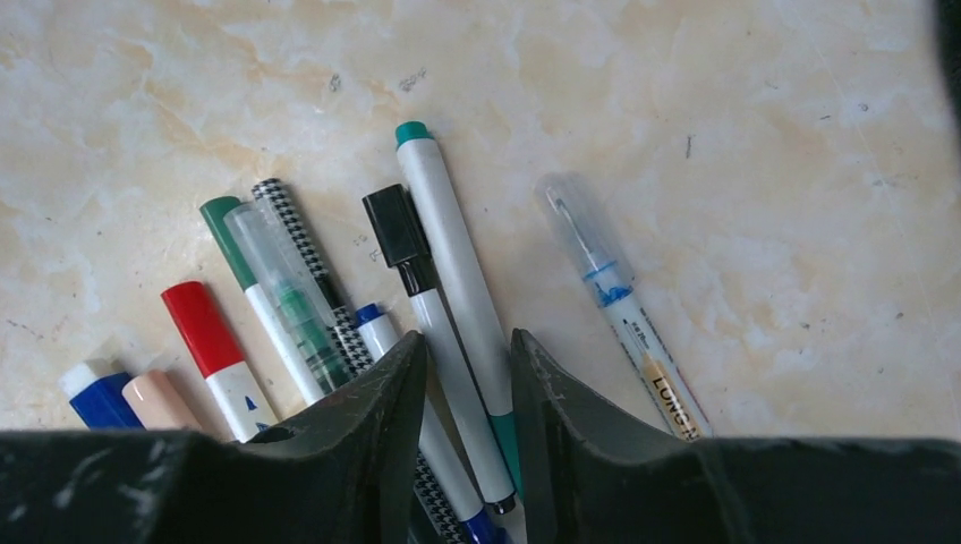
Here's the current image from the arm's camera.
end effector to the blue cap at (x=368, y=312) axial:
0.3 in
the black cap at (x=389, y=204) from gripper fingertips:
1.9 in
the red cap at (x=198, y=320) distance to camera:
6.0 in
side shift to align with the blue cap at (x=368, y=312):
left by 1.2 in
